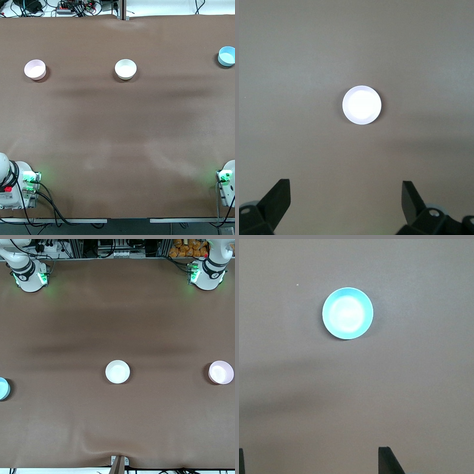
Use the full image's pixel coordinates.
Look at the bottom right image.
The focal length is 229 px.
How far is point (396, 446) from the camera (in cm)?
63.1
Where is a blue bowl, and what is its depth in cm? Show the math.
Position in the image: (348, 312)
Endpoints: (321, 313), (373, 313)
Size in the image = 373 - 321 = 52 px
Real size ~ 12.6 cm
Depth = focal length * real size / size in the image = 229 * 12.6 / 52 = 55.5 cm
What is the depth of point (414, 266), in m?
0.554
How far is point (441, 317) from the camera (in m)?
0.572
